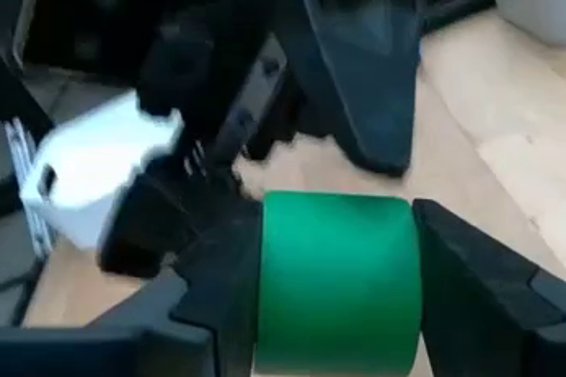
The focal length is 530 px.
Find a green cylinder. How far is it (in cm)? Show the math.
Position in the image: (340, 279)
Opposite edges: (335, 375), (345, 194)
Span in the image = √((345 - 335)² + (375 - 194)²) = 181 px
True span ≈ 3.4 cm
Distance from the camera = focal length × true span / span in the image = 530 × 3.4 / 181 = 10.0 cm
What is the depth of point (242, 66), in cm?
17.2
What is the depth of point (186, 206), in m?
0.16
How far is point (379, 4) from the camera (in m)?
0.14
